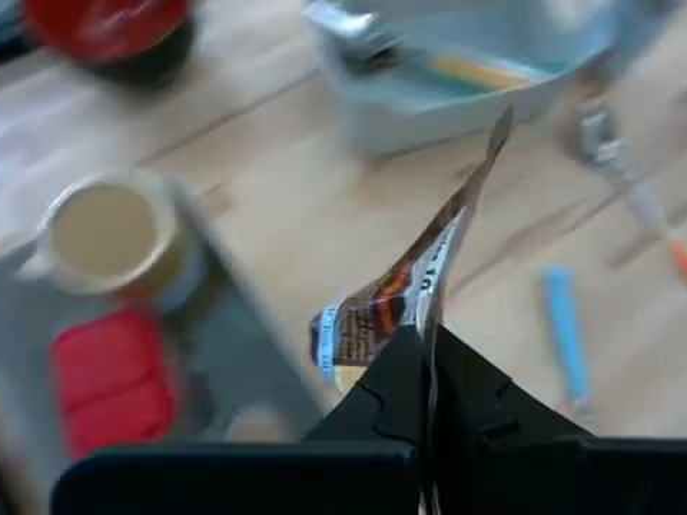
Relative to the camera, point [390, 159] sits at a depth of 0.361 m.
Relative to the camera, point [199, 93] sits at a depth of 0.379 m.
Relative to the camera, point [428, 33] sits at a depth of 0.395 m.
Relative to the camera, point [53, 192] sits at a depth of 0.351 m.
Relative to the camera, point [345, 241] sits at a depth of 0.340 m.
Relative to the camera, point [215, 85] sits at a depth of 0.382 m.
